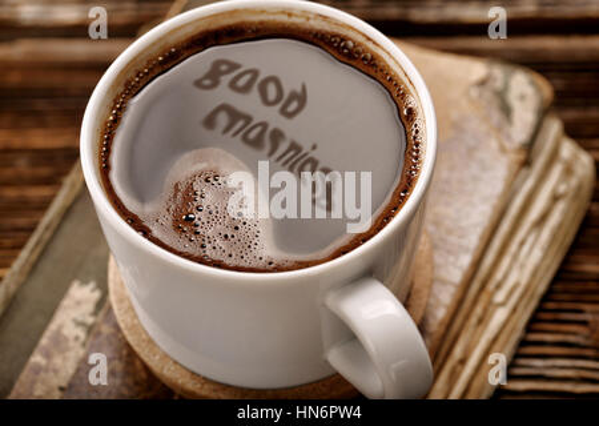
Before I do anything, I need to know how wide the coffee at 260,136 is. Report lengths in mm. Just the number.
84

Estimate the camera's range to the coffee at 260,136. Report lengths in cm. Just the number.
29.7

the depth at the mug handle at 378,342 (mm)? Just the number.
262

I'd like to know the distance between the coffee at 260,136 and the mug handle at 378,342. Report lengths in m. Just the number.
0.067

